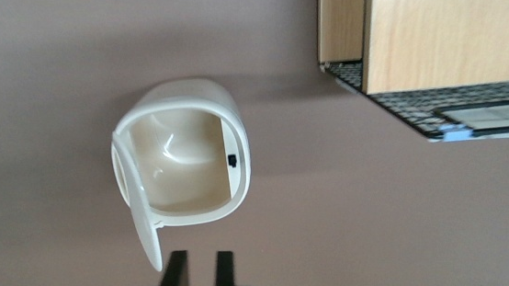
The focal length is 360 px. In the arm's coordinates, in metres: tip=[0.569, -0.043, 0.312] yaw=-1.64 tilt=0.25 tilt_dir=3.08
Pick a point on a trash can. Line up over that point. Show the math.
Trash can: at (190, 103)
Spot straight below the gripper: (218, 88)
Gap right in the image: about -0.022 m
Gap up in the image: about 0.019 m, after correcting for the viewing angle (in raw pixels, the point is below the landing spot)
Image right, in the arm's axes = (cos(yaw), sin(yaw)) = (cos(-1.64), sin(-1.64)) = (-0.069, -0.998)
Image up, in the arm's axes = (-sin(yaw), cos(yaw)) = (0.998, -0.069)
Move = gap right * image right + gap up * image up = -0.022 * (-0.069, -0.998) + 0.019 * (0.998, -0.069) = (0.020, 0.021) m
Goal = tip + move = (0.569, -0.043) + (0.020, 0.021) = (0.589, -0.022) m
Length of the move = sqrt(0.020^2 + 0.021^2) = 0.029 m
Lined up before moving (within 0.02 m)? 0.029 >= 0.02, so no
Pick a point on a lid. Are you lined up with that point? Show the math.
Lid: at (139, 216)
Spot straight below the gripper: (218, 88)
Gap right in the image: about -0.073 m
Gap up in the image: about -0.079 m
Image right, in the arm's axes = (cos(yaw), sin(yaw)) = (cos(-1.64), sin(-1.64)) = (-0.069, -0.998)
Image up, in the arm's axes = (-sin(yaw), cos(yaw)) = (0.998, -0.069)
Move = gap right * image right + gap up * image up = -0.073 * (-0.069, -0.998) + (-0.079) * (0.998, -0.069) = (-0.074, 0.078) m
Goal = tip + move = (0.569, -0.043) + (-0.074, 0.078) = (0.495, 0.035) m
Length of the move = sqrt((-0.074)^2 + 0.078^2) = 0.108 m
Lined up (within 0.02 m)? 0.108 >= 0.02, so no
